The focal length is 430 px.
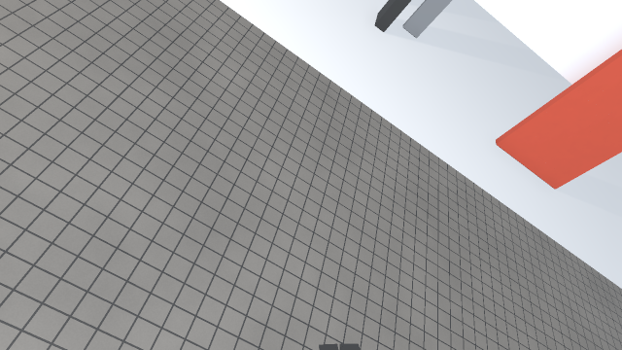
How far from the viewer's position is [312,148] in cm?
35.1

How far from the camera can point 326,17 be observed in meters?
2.269

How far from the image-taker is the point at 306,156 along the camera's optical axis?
341mm

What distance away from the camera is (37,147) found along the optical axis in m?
0.226

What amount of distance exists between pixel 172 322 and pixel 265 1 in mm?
2017

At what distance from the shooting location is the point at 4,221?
0.652 feet

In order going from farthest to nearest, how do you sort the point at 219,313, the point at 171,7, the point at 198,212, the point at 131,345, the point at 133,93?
1. the point at 171,7
2. the point at 133,93
3. the point at 198,212
4. the point at 219,313
5. the point at 131,345

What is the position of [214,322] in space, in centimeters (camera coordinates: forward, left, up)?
(22.7, 5.1, -7.8)

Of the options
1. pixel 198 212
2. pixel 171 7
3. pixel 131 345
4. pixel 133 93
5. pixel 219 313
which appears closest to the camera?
pixel 131 345

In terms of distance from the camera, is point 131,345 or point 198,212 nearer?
point 131,345

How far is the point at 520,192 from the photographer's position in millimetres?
2407

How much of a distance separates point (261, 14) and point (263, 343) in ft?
6.235

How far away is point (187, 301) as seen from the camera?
22.5 cm

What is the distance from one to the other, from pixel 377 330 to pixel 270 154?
0.472 feet

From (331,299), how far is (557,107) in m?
2.499

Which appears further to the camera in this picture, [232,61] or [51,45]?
[232,61]

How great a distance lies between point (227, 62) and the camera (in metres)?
0.351

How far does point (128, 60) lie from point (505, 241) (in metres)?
0.384

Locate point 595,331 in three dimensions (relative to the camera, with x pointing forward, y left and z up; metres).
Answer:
(0.440, -0.291, -0.160)

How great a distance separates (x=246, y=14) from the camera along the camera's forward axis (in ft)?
6.133

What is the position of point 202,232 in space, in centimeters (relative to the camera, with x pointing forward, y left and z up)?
(25.2, 6.4, -3.4)

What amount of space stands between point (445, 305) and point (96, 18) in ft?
1.087

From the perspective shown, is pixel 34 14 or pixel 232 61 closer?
pixel 34 14
